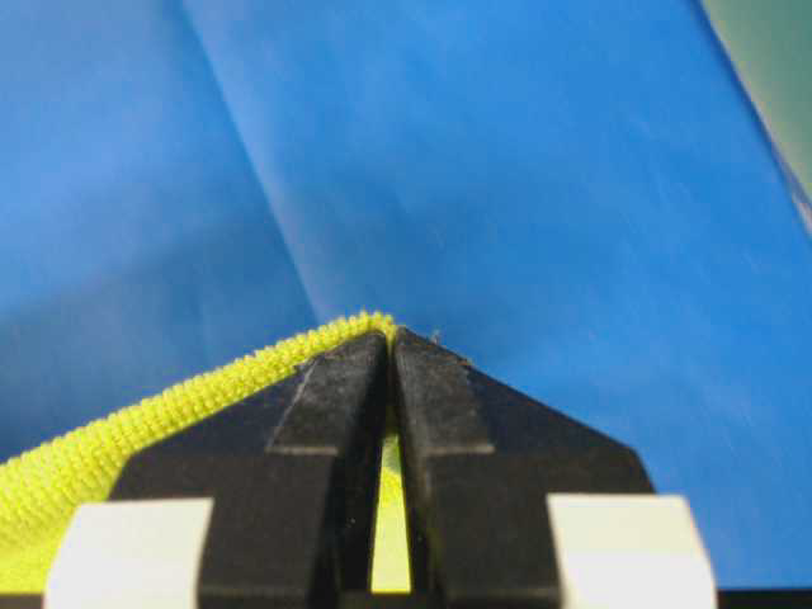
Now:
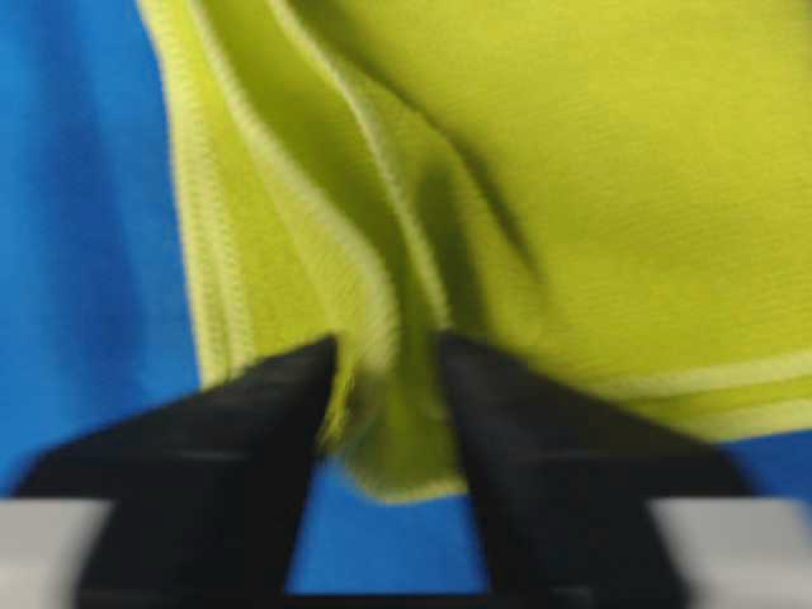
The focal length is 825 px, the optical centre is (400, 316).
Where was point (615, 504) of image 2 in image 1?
on the gripper
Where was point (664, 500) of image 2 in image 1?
on the gripper
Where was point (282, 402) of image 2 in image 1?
on the gripper
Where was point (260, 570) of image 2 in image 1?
on the gripper
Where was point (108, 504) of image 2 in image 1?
on the gripper
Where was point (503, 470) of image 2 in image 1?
on the gripper
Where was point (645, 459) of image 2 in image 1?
on the gripper
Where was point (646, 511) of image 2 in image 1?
on the gripper
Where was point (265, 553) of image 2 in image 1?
on the gripper
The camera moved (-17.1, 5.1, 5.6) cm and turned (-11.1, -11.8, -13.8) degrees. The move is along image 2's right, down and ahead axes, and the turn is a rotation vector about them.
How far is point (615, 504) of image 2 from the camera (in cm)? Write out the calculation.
Same point in image 1: it moves with the camera, so can't triangulate
Depth ~ 7.8 cm
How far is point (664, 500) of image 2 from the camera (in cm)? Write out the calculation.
Same point in image 1: it moves with the camera, so can't triangulate
Depth ~ 7.9 cm
